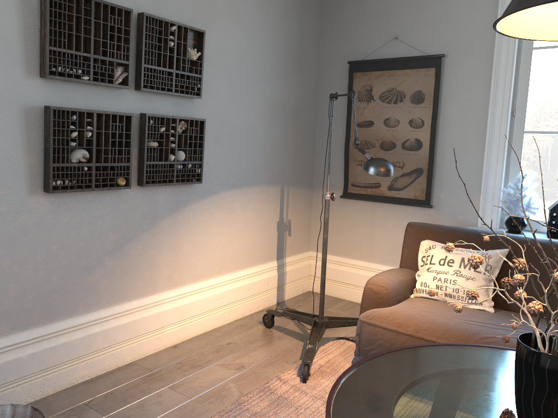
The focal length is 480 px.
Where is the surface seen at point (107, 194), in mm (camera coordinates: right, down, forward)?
(-937, -65, 2634)

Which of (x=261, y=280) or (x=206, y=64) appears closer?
(x=206, y=64)

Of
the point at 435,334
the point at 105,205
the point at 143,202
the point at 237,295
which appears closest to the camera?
the point at 435,334

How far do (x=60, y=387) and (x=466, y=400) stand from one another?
1.98 meters

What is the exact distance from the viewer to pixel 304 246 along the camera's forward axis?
4.31m

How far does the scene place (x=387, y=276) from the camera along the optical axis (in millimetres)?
2885

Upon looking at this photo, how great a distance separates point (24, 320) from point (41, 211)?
0.53 m

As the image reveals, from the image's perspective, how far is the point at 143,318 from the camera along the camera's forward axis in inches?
113

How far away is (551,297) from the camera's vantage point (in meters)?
2.68

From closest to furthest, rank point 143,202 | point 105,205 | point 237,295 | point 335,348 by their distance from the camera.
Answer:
point 105,205 < point 143,202 < point 335,348 < point 237,295

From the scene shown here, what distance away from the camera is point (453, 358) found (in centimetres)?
192

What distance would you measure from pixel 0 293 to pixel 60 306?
1.05 feet

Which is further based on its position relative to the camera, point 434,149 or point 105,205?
point 434,149

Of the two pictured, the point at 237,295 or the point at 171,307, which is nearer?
the point at 171,307

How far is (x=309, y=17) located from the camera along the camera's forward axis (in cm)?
400

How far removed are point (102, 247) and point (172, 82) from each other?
3.40 ft

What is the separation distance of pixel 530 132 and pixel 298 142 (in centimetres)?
173

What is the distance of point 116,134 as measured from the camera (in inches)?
101

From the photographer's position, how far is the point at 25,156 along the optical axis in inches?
89.1

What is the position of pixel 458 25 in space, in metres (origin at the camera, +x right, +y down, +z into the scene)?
(1.29, -1.30, 3.49)

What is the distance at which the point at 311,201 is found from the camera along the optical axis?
4.33m

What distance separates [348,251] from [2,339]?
269cm

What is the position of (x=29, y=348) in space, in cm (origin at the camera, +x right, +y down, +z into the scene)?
(-121, 69, 235)
